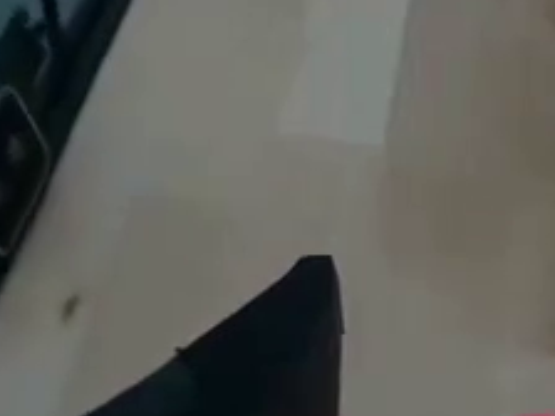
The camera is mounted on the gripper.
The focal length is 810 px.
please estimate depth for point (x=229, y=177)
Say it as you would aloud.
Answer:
Thirty-one centimetres
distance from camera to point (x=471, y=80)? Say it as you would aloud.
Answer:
Thirty-three centimetres
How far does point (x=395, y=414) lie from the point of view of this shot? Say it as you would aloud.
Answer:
Twenty-six centimetres
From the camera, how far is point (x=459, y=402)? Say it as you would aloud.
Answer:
Twenty-six centimetres
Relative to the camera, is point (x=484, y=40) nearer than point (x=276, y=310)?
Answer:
No
